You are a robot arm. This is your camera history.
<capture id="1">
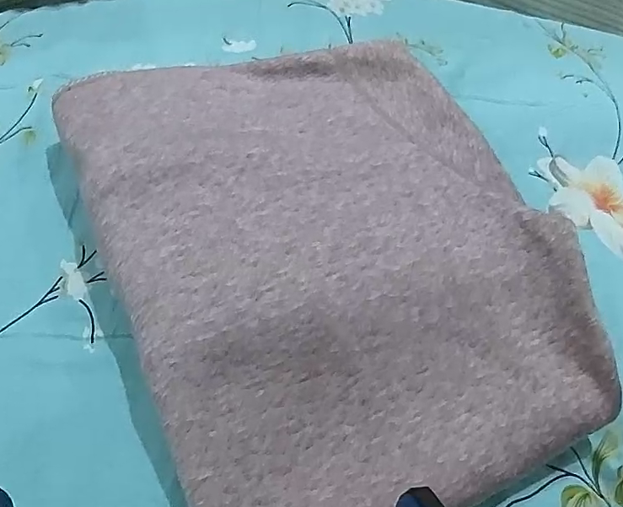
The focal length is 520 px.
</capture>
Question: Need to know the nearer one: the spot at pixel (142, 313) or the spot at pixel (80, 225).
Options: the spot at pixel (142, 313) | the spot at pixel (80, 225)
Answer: the spot at pixel (142, 313)

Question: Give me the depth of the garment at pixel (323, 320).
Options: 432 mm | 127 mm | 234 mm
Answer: 234 mm

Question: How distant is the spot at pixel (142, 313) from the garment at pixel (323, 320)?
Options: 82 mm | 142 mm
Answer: 82 mm

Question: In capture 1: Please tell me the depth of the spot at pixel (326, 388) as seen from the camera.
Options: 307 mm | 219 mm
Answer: 219 mm

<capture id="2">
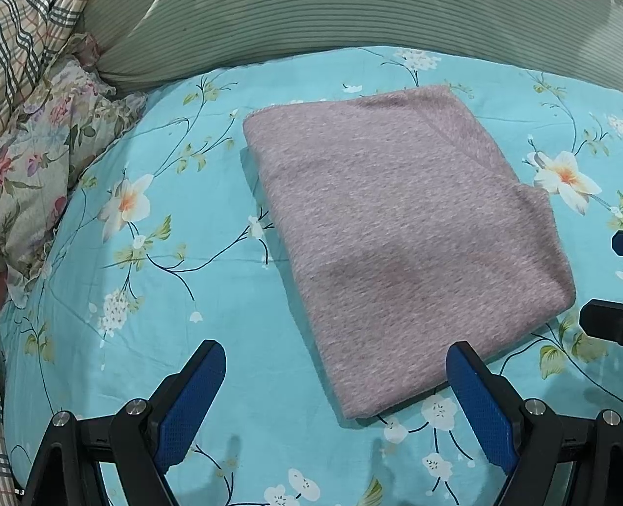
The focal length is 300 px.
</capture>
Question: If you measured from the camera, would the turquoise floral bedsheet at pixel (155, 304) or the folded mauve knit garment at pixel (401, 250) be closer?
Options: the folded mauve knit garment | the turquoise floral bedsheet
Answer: the folded mauve knit garment

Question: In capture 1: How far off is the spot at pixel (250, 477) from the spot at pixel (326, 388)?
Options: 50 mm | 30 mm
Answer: 50 mm

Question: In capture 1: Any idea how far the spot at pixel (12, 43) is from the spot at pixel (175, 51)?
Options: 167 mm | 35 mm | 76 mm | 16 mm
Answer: 167 mm

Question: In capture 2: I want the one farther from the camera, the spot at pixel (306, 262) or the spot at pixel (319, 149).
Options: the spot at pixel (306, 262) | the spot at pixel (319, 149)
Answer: the spot at pixel (319, 149)

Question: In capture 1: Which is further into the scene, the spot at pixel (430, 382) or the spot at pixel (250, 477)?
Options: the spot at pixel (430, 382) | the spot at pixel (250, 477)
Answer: the spot at pixel (430, 382)

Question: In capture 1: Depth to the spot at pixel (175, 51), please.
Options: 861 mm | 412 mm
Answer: 412 mm

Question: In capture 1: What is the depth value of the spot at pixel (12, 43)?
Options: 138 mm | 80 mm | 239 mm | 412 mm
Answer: 412 mm

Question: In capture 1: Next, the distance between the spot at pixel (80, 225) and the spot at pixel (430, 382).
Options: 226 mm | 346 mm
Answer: 226 mm

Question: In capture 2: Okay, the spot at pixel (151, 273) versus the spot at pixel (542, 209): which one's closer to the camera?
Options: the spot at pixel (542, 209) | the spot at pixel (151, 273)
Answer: the spot at pixel (542, 209)

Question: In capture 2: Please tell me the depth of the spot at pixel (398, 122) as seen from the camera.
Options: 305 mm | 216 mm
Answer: 305 mm

